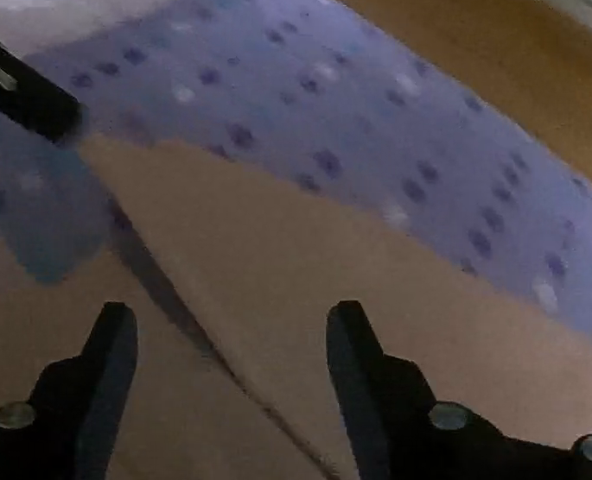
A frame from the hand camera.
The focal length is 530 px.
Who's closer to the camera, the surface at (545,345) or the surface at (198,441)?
the surface at (198,441)
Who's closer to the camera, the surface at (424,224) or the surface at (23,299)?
the surface at (23,299)
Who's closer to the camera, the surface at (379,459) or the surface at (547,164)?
the surface at (379,459)
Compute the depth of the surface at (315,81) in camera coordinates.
30.7 centimetres
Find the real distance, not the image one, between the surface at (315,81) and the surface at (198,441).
21.8 centimetres
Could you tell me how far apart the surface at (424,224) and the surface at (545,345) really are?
8.6 centimetres
